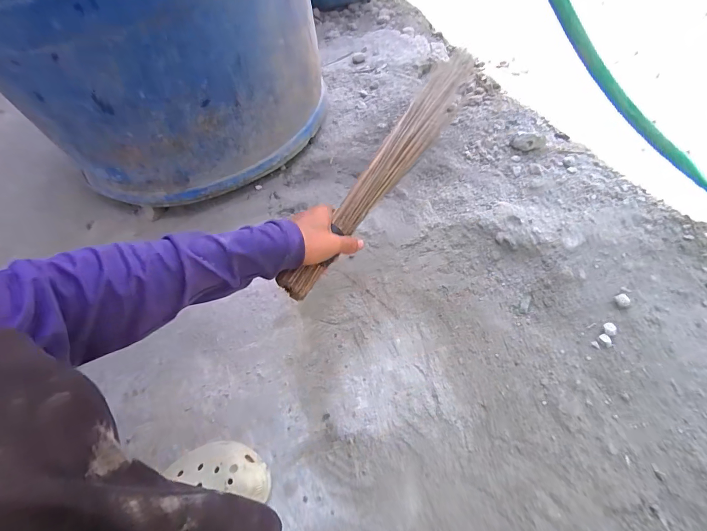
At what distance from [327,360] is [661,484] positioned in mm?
412

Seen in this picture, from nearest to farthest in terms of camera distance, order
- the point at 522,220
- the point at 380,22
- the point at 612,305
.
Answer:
the point at 612,305, the point at 522,220, the point at 380,22

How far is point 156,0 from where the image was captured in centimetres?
43.3

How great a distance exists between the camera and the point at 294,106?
0.626m

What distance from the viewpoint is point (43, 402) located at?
144mm

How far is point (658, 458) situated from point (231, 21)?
77.8 centimetres

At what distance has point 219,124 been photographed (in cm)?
56.2

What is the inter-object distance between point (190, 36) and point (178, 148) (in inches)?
6.75

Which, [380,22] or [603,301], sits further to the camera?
[380,22]

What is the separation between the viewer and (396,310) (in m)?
0.541

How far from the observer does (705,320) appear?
497 millimetres

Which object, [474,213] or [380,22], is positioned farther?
[380,22]

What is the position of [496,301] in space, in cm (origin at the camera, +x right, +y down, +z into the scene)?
(22.9, 5.7, 56.2)

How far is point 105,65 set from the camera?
0.456 m

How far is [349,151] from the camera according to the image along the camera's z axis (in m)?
0.749

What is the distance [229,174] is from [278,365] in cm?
36.1

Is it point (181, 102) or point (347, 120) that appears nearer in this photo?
point (181, 102)

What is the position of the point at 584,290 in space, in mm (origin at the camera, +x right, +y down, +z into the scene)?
(357, 39, 543)

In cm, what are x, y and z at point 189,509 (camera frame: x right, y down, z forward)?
(-8.8, 13.0, 18.8)

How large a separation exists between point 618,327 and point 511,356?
160 mm

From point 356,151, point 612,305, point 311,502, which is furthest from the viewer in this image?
point 356,151

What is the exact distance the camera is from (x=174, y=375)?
0.513 meters

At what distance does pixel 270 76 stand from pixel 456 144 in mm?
387
